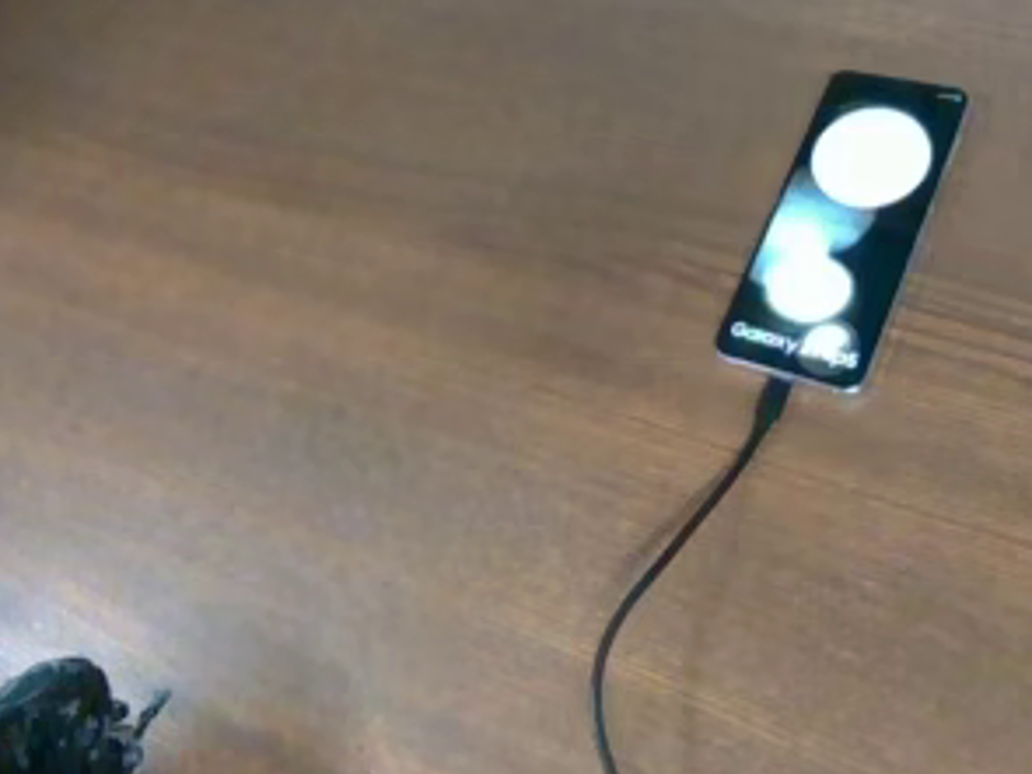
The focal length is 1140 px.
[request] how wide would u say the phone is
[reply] 7 centimeters
